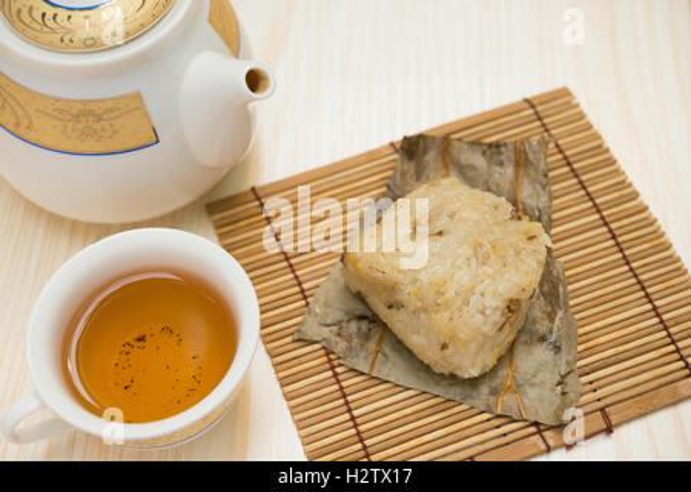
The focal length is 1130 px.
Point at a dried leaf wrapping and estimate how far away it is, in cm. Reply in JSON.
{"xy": [545, 320], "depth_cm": 47.0}
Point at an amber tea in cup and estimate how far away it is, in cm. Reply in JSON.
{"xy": [149, 346], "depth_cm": 44.2}
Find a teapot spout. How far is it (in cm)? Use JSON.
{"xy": [221, 106], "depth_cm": 44.6}
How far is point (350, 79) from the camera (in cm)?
55.5
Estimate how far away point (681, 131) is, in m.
0.532
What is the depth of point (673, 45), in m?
0.556
